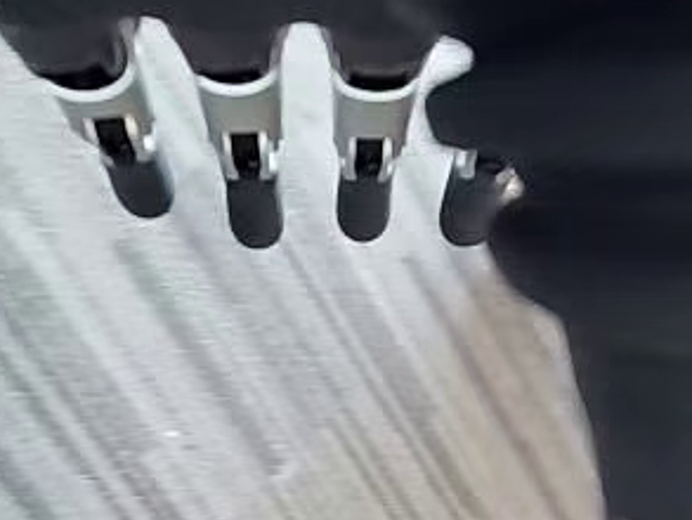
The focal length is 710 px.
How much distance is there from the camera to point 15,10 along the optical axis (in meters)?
0.090

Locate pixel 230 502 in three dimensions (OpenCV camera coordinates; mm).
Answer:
(-109, 230, 658)

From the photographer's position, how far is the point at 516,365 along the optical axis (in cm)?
94.5

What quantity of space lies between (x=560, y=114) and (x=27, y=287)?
609 mm

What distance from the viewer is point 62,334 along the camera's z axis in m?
0.601

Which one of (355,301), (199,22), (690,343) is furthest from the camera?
(355,301)

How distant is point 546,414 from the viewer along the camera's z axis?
0.962 metres

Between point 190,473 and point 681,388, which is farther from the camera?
point 190,473

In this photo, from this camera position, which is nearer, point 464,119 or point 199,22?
point 464,119

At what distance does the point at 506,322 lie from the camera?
0.954 meters

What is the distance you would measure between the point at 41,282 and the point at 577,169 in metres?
0.611

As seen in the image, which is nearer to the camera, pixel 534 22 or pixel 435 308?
pixel 534 22

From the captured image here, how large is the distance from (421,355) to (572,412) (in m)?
0.289

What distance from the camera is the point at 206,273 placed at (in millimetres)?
698

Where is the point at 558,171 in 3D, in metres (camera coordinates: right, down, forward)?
(0.017, -0.007, 0.058)

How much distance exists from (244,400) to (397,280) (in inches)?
9.94

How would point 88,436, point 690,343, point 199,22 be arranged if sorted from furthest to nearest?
point 88,436 → point 199,22 → point 690,343

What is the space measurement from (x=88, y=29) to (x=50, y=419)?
21.64 inches

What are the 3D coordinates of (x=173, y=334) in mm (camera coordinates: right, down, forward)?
(-161, 71, 663)

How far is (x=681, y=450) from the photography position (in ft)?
0.182

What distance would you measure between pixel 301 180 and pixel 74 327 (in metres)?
0.300

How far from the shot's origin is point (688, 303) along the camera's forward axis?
5.1 centimetres

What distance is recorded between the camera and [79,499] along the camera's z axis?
577mm
